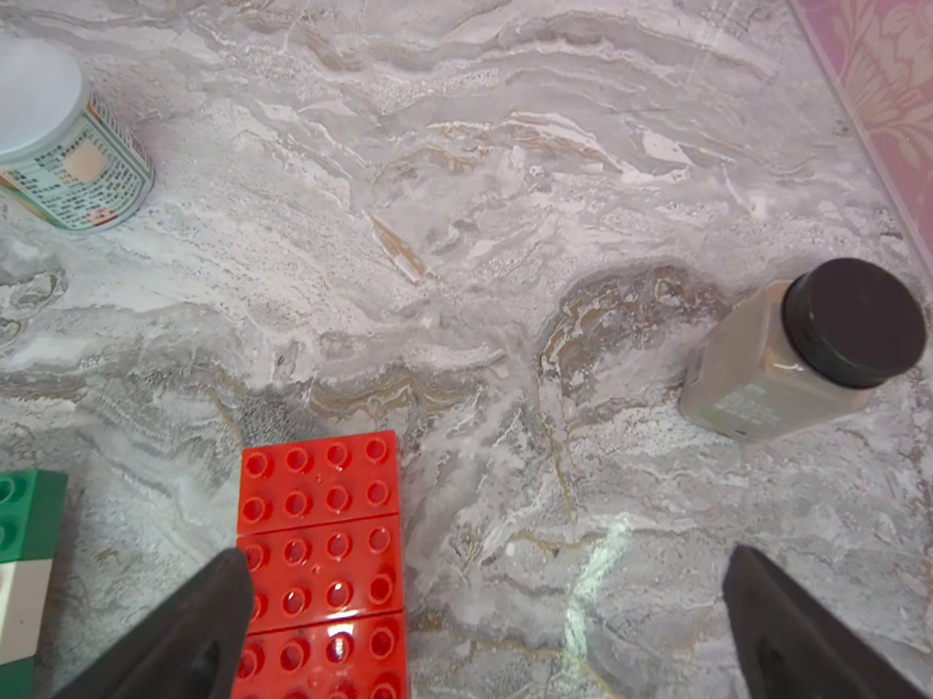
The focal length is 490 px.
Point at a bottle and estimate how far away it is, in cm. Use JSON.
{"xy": [791, 363], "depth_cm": 17.8}
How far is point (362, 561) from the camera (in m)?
0.193
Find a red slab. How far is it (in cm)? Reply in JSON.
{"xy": [320, 678], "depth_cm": 17.7}
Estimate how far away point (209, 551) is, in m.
0.225
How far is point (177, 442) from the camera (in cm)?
24.3
